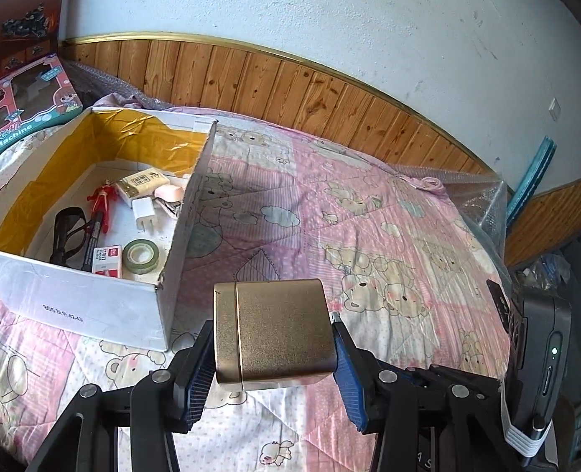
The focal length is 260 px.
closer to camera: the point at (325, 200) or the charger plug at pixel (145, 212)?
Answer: charger plug at pixel (145, 212)
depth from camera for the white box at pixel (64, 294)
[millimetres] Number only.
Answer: 136
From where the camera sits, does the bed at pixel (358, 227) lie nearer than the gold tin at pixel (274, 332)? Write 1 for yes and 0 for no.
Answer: 0
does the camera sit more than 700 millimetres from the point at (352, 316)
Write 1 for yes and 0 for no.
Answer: 0
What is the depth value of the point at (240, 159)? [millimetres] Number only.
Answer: 524
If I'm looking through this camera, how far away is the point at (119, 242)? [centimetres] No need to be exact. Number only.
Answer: 28
